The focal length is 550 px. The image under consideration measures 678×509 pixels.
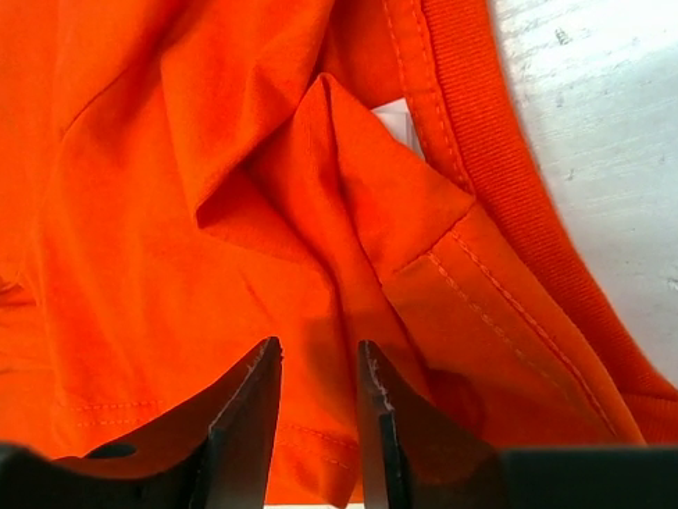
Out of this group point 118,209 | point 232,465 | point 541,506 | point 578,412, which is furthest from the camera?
point 118,209

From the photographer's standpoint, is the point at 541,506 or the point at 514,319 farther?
the point at 514,319

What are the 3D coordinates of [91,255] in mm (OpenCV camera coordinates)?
(-98, 0, 215)

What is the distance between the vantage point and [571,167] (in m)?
0.136

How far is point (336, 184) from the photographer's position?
15.3 cm

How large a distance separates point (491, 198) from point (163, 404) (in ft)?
0.509

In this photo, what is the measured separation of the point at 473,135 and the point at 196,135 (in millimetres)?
75

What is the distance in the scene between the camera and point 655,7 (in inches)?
4.73

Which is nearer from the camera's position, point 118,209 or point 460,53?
point 460,53

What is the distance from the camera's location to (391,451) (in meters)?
0.075

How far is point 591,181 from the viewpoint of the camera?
0.135 metres

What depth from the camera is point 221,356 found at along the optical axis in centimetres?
19.6

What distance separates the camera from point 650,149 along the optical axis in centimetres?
12.7

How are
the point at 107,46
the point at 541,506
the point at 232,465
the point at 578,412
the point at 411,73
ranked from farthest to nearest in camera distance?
the point at 107,46 > the point at 411,73 > the point at 578,412 > the point at 232,465 > the point at 541,506

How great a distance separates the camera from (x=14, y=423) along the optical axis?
303mm

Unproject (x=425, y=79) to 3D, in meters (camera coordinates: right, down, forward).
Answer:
(0.023, -0.045, 0.144)

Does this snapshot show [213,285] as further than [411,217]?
Yes

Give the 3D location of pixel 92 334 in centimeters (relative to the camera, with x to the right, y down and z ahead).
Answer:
(-10.6, 3.4, 23.0)

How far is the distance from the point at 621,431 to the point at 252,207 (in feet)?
0.357

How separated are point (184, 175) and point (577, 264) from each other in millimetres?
106

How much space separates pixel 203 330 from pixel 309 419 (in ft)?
0.171

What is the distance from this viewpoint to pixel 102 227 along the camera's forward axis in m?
0.211

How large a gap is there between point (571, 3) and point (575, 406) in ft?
0.304
